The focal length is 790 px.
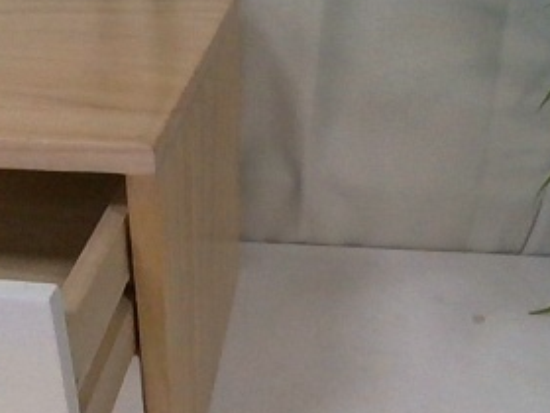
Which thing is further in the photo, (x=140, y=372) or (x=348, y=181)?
(x=348, y=181)

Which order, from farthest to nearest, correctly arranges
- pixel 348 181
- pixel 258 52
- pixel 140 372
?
pixel 348 181 > pixel 258 52 > pixel 140 372

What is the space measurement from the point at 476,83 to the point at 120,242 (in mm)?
359

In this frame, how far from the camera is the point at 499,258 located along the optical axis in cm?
64.0

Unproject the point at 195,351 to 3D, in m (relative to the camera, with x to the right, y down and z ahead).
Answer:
(-0.041, 0.075, 0.399)

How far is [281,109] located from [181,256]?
0.262 metres

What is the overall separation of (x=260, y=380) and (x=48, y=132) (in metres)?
0.264

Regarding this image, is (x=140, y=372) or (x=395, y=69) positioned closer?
(x=140, y=372)

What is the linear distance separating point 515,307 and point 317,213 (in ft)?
0.550

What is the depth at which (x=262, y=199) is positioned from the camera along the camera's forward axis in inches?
24.74

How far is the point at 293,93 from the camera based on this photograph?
1.892 ft

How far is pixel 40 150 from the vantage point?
11.16 inches

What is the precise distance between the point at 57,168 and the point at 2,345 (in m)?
0.083

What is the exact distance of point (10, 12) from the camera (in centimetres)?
46.5

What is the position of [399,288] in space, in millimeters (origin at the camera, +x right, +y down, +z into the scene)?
(94, 63, 599)

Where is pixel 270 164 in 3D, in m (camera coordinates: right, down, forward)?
(-0.005, -0.032, 0.610)

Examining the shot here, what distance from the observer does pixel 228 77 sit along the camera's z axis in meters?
0.494

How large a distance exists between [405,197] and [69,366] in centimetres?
42.7

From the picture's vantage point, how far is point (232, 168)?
0.527 meters

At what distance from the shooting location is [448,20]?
1.814 feet

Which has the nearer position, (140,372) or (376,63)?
(140,372)

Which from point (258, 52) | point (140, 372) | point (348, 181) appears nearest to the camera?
point (140, 372)

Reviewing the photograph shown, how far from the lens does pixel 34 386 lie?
0.230 metres
